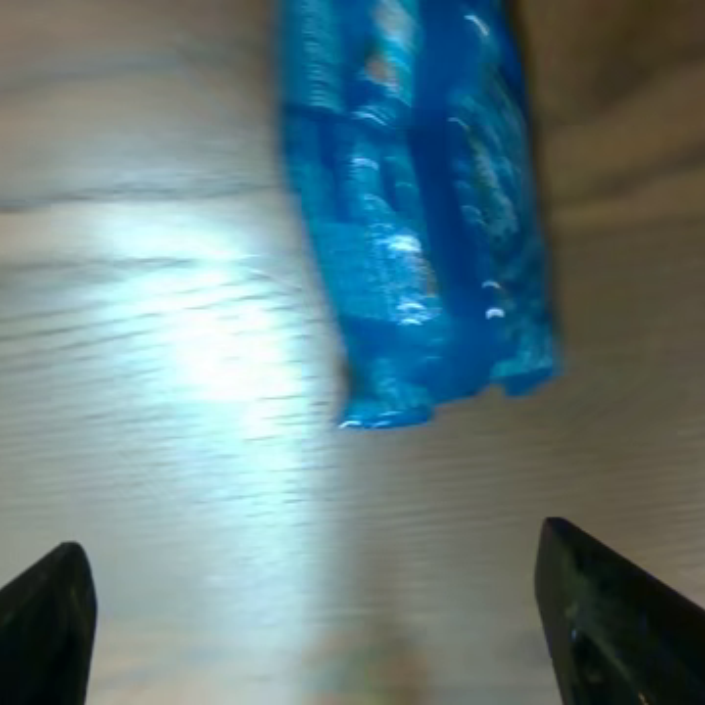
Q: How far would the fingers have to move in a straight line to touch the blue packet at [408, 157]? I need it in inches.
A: roughly 3.3 inches
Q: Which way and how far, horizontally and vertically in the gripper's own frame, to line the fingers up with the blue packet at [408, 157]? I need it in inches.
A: 0.9 inches to the right and 2.1 inches up
